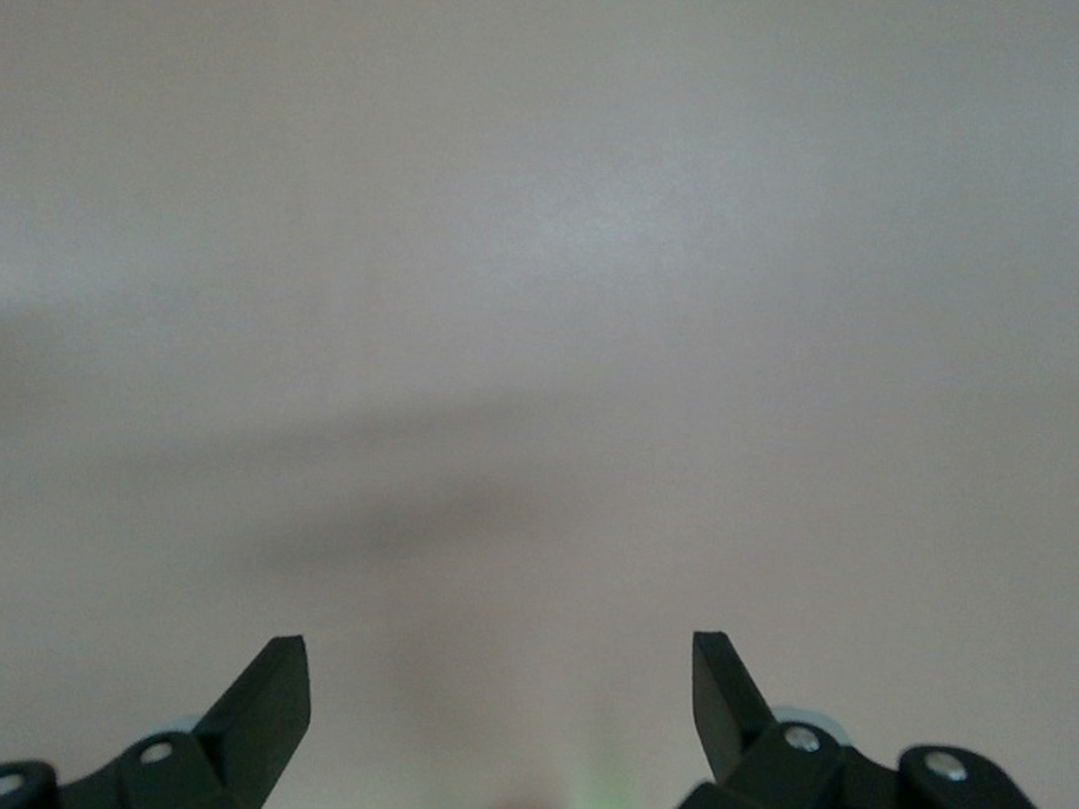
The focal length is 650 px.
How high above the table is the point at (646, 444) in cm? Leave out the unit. 0.0
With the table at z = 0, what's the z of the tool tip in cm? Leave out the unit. 46.1
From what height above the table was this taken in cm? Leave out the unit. 61.3
